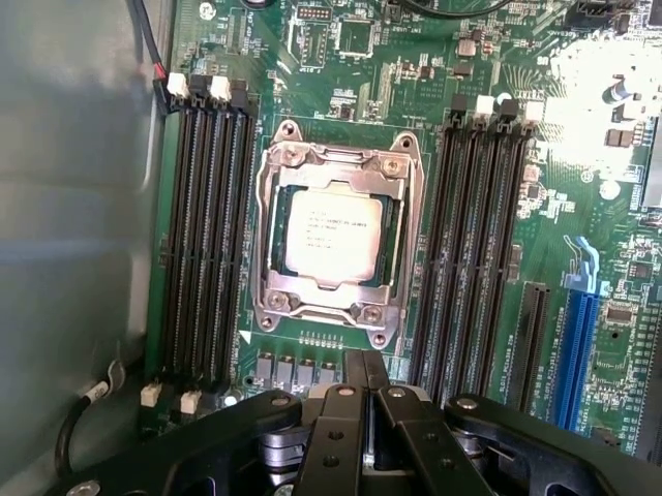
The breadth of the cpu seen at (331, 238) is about 4 cm.
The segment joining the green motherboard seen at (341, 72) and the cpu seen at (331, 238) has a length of 8 cm.
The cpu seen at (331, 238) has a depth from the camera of 19 cm.
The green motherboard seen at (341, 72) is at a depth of 19 cm.
